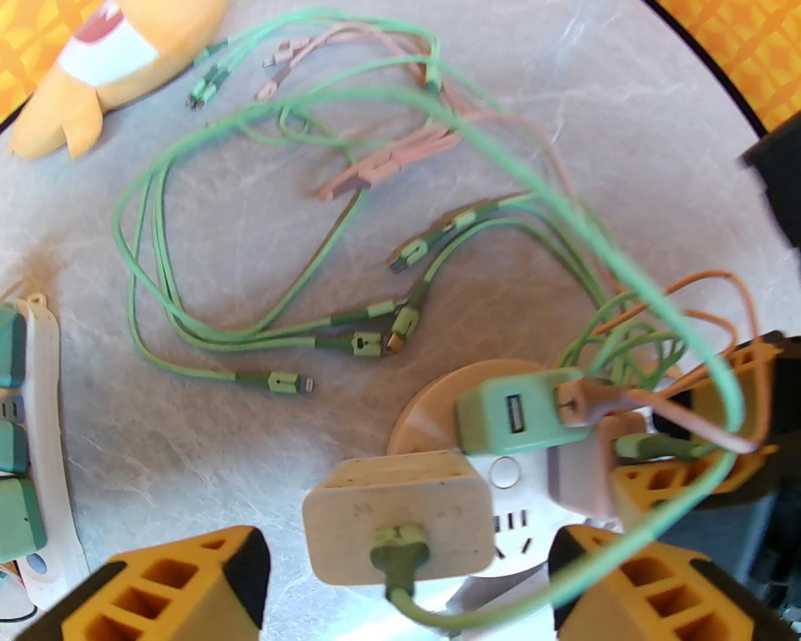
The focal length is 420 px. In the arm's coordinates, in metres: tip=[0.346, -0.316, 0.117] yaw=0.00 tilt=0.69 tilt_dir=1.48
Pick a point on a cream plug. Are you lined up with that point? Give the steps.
Cream plug: pixel (402, 519)
Where the gripper would land, going straight down: (370, 513)
Error right in the image ≈ 0.009 m
Error up in the image ≈ -0.002 m
Image right, in the arm's axes = (cos(yaw), sin(yaw)) = (cos(0.00), sin(0.00)) = (1.000, 0.000)
Image up, in the arm's axes = (-sin(yaw), cos(yaw)) = (0.000, 1.000)
Move = error right * image right + error up * image up = 0.009 * (1.000, 0.000) + (-0.002) * (0.000, 1.000) = (0.009, -0.002) m
Goal = tip + move = (0.346, -0.316) + (0.009, -0.002) = (0.355, -0.318) m
Distance to move = sqrt(0.009^2 + (-0.002)^2) = 0.009 m
Lined up (within 0.02 m)? 0.009 < 0.02, so yes
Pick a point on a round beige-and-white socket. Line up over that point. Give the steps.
Round beige-and-white socket: pixel (431, 402)
Where the gripper would land, going straight down: (370, 513)
Error right in the image ≈ 0.033 m
Error up in the image ≈ 0.035 m
Image right, in the arm's axes = (cos(yaw), sin(yaw)) = (cos(0.00), sin(0.00)) = (1.000, 0.000)
Image up, in the arm's axes = (-sin(yaw), cos(yaw)) = (0.000, 1.000)
Move = error right * image right + error up * image up = 0.033 * (1.000, 0.000) + 0.035 * (0.000, 1.000) = (0.033, 0.035) m
Goal = tip + move = (0.346, -0.316) + (0.033, 0.035) = (0.379, -0.281) m
Distance to move = sqrt(0.033^2 + 0.035^2) = 0.048 m
Lined up to begin with (within 0.02 m)? 0.048 >= 0.02, so no
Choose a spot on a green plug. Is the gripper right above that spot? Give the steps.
Green plug: pixel (519, 412)
Where the gripper would land, going straight down: (370, 513)
Error right in the image ≈ 0.048 m
Error up in the image ≈ 0.028 m
Image right, in the arm's axes = (cos(yaw), sin(yaw)) = (cos(0.00), sin(0.00)) = (1.000, 0.000)
Image up, in the arm's axes = (-sin(yaw), cos(yaw)) = (0.000, 1.000)
Move = error right * image right + error up * image up = 0.048 * (1.000, 0.000) + 0.028 * (0.000, 1.000) = (0.048, 0.028) m
Goal = tip + move = (0.346, -0.316) + (0.048, 0.028) = (0.394, -0.288) m
Distance to move = sqrt(0.048^2 + 0.028^2) = 0.056 m
Lined up (within 0.02 m)? 0.056 >= 0.02, so no
